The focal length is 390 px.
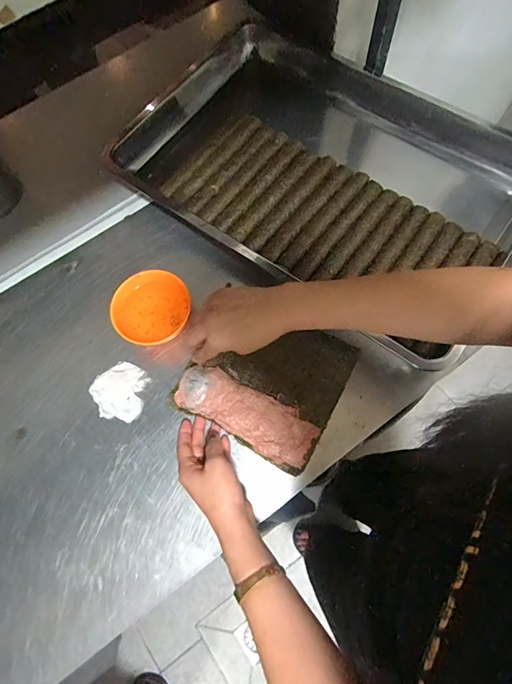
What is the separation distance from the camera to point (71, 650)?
16.88 inches

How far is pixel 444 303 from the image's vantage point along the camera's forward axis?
338 millimetres

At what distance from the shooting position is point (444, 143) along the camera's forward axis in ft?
2.023

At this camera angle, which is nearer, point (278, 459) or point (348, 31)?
point (278, 459)

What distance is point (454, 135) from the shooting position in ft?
1.983

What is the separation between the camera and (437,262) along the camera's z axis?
532 millimetres

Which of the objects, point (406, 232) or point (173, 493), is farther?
point (406, 232)

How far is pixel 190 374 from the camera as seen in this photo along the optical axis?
19.73 inches

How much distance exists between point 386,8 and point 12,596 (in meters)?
0.948

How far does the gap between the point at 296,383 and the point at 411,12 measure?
4.567 ft

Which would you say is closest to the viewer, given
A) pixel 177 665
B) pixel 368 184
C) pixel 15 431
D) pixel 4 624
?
pixel 4 624

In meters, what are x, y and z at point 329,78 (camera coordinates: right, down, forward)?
(0.123, -0.441, 0.657)

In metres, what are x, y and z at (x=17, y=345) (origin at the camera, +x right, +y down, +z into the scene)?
(-0.340, 0.005, 0.558)

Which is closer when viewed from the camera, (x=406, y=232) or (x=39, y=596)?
(x=39, y=596)

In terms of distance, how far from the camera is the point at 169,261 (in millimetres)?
594

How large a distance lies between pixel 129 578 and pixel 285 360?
32.0 cm

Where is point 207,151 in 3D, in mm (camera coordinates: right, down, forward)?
(-78, -302, 622)

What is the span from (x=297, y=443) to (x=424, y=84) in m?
1.626

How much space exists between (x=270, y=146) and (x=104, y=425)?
48.5 cm

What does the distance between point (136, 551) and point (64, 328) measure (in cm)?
31.6

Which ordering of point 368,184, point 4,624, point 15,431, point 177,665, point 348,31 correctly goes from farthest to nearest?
point 177,665 > point 348,31 > point 368,184 > point 15,431 > point 4,624

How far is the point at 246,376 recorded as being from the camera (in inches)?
20.76

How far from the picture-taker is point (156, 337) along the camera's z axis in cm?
53.7
